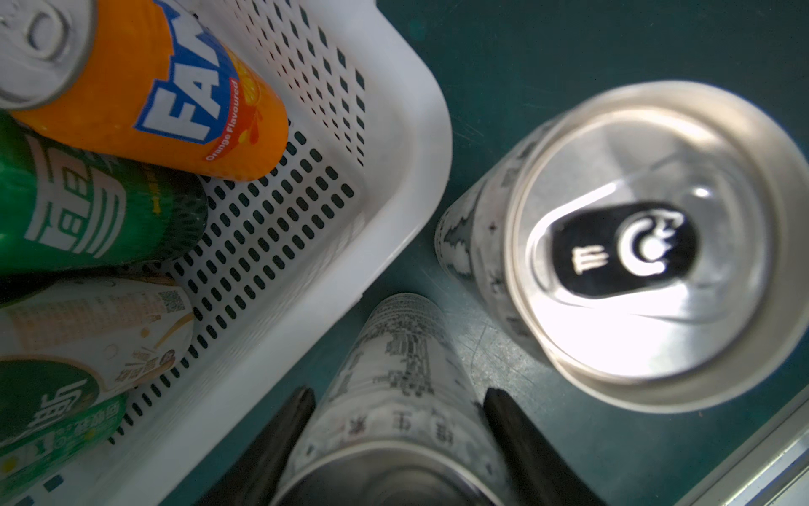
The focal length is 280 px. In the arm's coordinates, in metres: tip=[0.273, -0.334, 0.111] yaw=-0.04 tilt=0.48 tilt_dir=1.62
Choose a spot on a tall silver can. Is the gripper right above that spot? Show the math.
Tall silver can: at (394, 443)
Where the gripper would land: (407, 324)
Gap right in the picture ≈ 0.000 m
Gap up in the picture ≈ 0.015 m (measured in the arm's xy plane; from this camera angle, the point appears below the landing spot)
Picture right, in the arm's axes = (cos(yaw), sin(yaw)) = (cos(-0.04), sin(-0.04)) = (0.999, -0.040)
Picture up, in the arm's axes = (-sin(yaw), cos(yaw)) = (0.040, 0.999)
Move = gap right · picture right + gap up · picture up = 0.000 · (0.999, -0.040) + 0.015 · (0.040, 0.999) = (0.001, 0.015) m
New position = tip + move = (0.273, -0.334) + (0.001, 0.015) = (0.274, -0.319) m
Length of the move = √(0.001² + 0.015²) = 0.015 m
Lined up (within 0.02 m)? 0.015 < 0.02, so yes
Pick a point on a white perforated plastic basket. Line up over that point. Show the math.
White perforated plastic basket: at (307, 230)
Where the gripper would land: (407, 324)
Gap right in the picture ≈ -0.070 m
Gap up in the picture ≈ 0.061 m
Picture right, in the arm's axes = (cos(yaw), sin(yaw)) = (cos(-0.04), sin(-0.04)) = (0.999, -0.040)
Picture up, in the arm's axes = (-sin(yaw), cos(yaw)) = (0.040, 0.999)
Move = gap right · picture right + gap up · picture up = -0.070 · (0.999, -0.040) + 0.061 · (0.040, 0.999) = (-0.067, 0.064) m
New position = tip + move = (0.273, -0.334) + (-0.067, 0.064) = (0.206, -0.270) m
Length of the move = √((-0.067)² + 0.064²) = 0.093 m
Lined up to begin with (within 0.02 m)? 0.093 ≥ 0.02, so no
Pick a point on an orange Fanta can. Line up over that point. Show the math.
Orange Fanta can: at (122, 79)
Where the gripper would land: (407, 324)
Gap right in the picture ≈ -0.087 m
Gap up in the picture ≈ 0.100 m
Picture right, in the arm's axes = (cos(yaw), sin(yaw)) = (cos(-0.04), sin(-0.04)) = (0.999, -0.040)
Picture up, in the arm's axes = (-sin(yaw), cos(yaw)) = (0.040, 0.999)
Move = gap right · picture right + gap up · picture up = -0.087 · (0.999, -0.040) + 0.100 · (0.040, 0.999) = (-0.083, 0.103) m
New position = tip + move = (0.273, -0.334) + (-0.083, 0.103) = (0.190, -0.231) m
Length of the move = √((-0.083)² + 0.103²) = 0.132 m
Lined up to begin with (within 0.02 m)? 0.132 ≥ 0.02, so no
